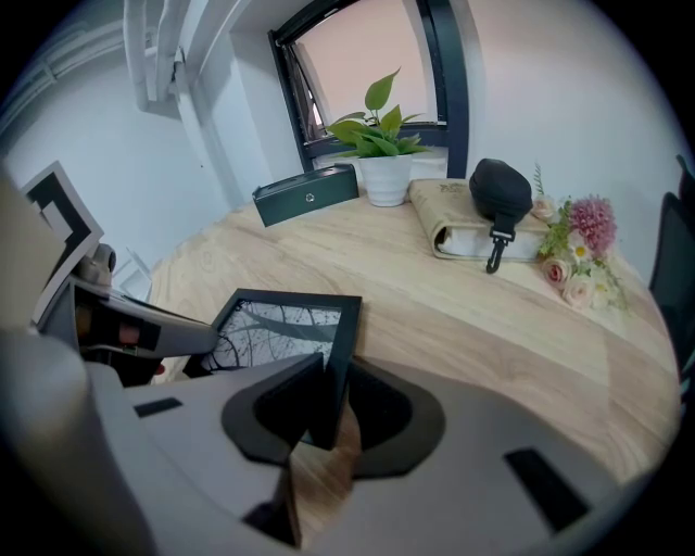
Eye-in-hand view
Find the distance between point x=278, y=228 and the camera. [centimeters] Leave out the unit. 33.3
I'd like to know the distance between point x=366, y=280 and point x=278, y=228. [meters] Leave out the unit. 0.252
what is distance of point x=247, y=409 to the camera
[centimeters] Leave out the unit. 4.5
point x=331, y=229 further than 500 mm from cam no
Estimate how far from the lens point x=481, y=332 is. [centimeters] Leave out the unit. 10.5
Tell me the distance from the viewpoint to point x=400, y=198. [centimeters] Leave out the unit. 29.4
